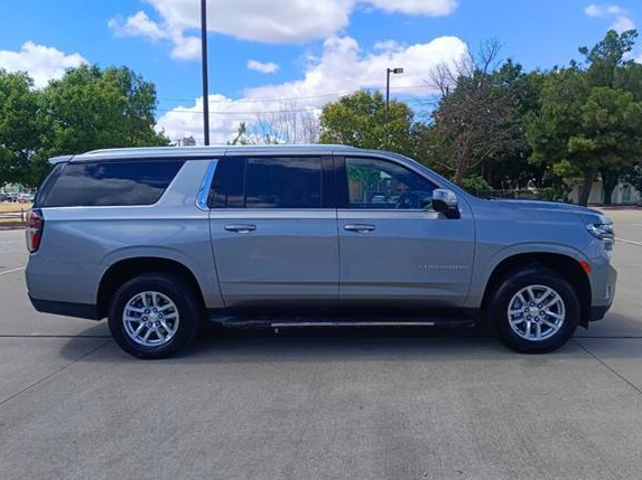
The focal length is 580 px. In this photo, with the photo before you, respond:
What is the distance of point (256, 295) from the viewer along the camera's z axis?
5.51m

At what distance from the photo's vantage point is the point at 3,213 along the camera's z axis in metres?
39.0

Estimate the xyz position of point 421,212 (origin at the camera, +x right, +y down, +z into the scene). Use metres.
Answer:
(0.95, -0.26, 5.46)

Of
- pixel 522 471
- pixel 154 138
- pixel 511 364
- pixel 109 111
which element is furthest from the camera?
pixel 154 138

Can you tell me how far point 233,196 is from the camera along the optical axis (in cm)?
553

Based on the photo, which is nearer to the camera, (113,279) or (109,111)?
(113,279)

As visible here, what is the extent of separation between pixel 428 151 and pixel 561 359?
21.3 meters

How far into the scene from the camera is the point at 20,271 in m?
11.8

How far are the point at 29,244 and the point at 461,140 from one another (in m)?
22.8

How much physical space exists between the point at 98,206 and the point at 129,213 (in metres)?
0.34

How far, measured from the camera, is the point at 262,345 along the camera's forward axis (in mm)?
6033

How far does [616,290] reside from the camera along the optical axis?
883cm

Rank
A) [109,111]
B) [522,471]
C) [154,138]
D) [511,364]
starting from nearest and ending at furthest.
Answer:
1. [522,471]
2. [511,364]
3. [109,111]
4. [154,138]

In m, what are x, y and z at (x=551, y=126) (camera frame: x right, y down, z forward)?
(16.00, -7.84, 40.03)

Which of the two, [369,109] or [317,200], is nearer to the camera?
[317,200]

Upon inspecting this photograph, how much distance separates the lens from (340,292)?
5.48 meters

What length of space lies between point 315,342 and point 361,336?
0.55 metres

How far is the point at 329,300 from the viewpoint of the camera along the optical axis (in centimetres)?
553

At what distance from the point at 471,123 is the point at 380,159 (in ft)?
73.8

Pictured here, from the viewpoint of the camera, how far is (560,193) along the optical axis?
42.9m

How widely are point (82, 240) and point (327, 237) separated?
2.31m

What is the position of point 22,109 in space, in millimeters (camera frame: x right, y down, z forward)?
(-16144, -7099, 31182)
